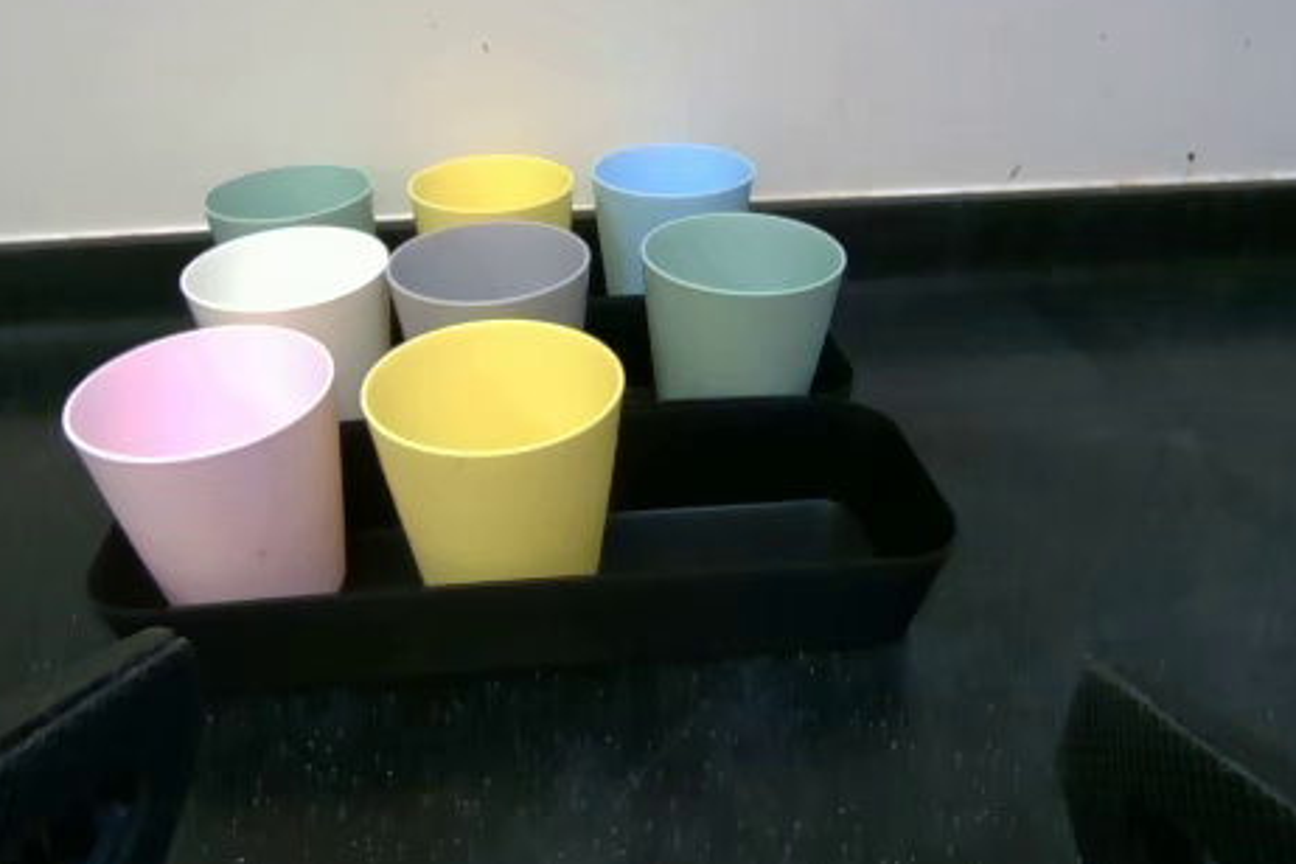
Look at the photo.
Q: Suppose the picture is mirrored left-to-right. Is the pale pink cup near (x=200, y=419) then to the right or left of the yellow cup near (x=495, y=394)? Answer in JSON.
A: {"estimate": "right"}
Q: If the white cup near (x=295, y=279) were turned to face the yellow cup near (x=495, y=394), would it be facing to the left or right in the photo? Answer in JSON.
A: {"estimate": "right"}
